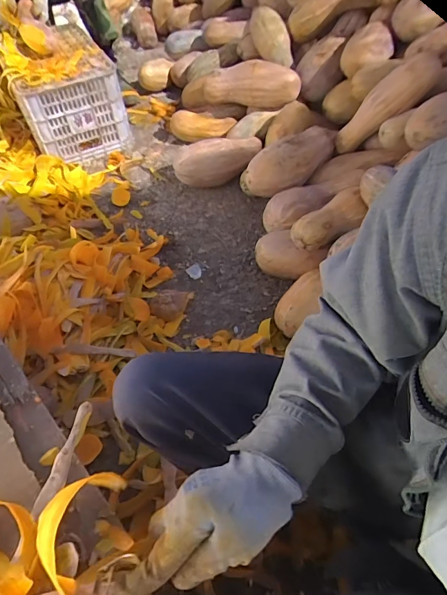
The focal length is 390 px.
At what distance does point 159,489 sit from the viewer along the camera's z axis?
0.760 metres

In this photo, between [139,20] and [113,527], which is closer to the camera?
[113,527]

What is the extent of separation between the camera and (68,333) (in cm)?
94.6

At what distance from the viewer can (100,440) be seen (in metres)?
0.864

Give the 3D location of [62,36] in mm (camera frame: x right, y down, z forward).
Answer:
(-539, -876, 1300)

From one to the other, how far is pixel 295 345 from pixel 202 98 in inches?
44.64

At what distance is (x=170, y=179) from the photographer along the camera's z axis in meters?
1.326

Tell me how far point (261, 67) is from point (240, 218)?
0.442 meters

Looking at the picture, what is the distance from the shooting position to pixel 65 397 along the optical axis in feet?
3.039

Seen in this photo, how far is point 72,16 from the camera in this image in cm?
160.6

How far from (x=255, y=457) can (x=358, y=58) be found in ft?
4.211

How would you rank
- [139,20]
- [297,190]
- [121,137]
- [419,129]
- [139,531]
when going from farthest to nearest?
[139,20], [121,137], [297,190], [419,129], [139,531]

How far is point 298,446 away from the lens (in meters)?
0.349

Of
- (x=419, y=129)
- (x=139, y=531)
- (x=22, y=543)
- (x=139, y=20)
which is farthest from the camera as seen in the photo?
(x=139, y=20)

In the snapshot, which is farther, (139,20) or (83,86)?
(139,20)

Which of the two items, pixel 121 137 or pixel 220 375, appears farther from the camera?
pixel 121 137

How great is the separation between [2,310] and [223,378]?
0.645 m

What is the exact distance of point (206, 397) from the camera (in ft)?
1.542

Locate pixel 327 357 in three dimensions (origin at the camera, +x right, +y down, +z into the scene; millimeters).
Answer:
(103, 60, 386)

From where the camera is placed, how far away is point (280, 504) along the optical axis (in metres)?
0.314

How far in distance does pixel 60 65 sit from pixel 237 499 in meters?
1.427

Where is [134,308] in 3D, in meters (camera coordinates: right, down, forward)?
(-0.240, 0.029, 1.044)

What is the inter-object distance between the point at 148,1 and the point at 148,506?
5.654 feet
